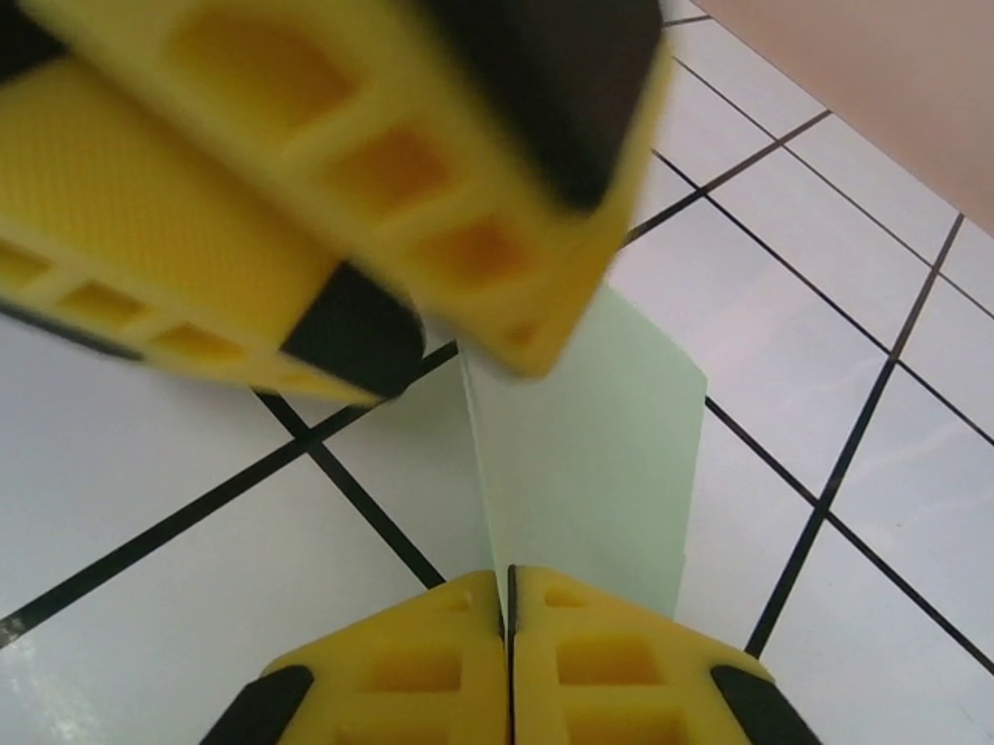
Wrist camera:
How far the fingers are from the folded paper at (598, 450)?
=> 6.7 centimetres
